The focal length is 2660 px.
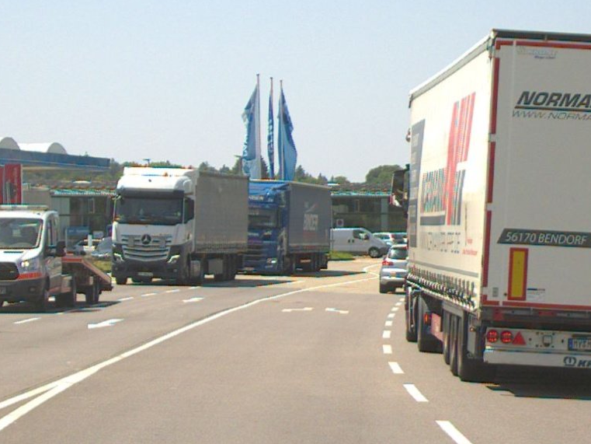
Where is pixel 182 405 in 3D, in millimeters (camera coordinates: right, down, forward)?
(-1112, 1791, 26176)

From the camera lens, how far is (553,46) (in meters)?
28.0

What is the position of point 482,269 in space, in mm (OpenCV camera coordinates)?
(2207, 554, 31358)

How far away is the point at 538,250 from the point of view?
28.2 meters

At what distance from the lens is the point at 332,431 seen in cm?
2300

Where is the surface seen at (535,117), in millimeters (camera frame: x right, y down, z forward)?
(2537, -1102, 28132)

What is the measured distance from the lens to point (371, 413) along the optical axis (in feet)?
83.8

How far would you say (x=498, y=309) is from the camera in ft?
94.9

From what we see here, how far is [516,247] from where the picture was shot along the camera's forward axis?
28.2 meters

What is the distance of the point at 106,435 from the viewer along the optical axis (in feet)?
70.4

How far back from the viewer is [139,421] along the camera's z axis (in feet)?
77.3

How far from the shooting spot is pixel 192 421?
23.9 metres

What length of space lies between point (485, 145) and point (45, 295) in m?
26.6
